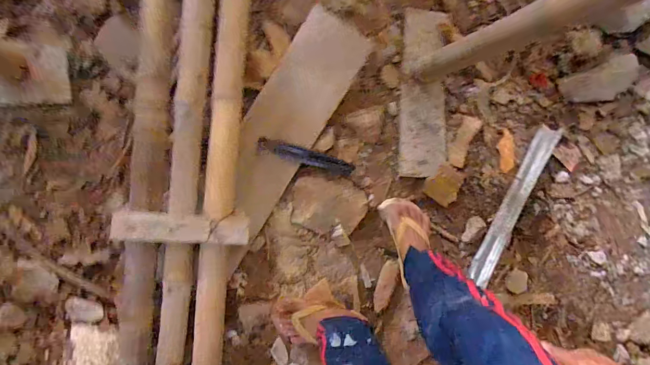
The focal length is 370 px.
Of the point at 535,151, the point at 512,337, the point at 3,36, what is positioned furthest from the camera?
the point at 535,151

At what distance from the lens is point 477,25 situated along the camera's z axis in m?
1.113

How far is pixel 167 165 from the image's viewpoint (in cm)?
78.8

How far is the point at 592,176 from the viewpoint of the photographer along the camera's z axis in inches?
44.98

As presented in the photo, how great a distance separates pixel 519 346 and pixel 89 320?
890mm

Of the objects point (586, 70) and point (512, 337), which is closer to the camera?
point (512, 337)

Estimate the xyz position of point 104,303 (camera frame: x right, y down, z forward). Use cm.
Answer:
(-51.4, 28.2, 86.3)

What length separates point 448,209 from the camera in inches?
41.32

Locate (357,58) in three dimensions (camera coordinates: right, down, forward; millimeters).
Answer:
(83, -323, 965)

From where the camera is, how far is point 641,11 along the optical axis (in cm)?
109.3

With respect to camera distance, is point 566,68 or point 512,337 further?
point 566,68

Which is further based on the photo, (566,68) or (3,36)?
(566,68)

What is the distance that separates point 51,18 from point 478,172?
1.135 metres

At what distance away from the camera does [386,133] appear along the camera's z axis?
1022mm

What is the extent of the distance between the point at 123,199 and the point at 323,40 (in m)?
0.606

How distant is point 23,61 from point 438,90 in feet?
3.389

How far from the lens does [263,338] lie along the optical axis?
92.7cm

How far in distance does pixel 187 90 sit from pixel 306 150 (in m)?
0.309

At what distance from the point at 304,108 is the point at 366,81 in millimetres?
194

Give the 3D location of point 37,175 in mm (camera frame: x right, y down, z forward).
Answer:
(-670, -16, 865)

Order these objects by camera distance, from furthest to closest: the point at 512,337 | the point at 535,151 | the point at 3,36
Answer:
1. the point at 535,151
2. the point at 3,36
3. the point at 512,337

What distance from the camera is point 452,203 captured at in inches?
41.44

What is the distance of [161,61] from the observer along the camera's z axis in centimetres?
76.6
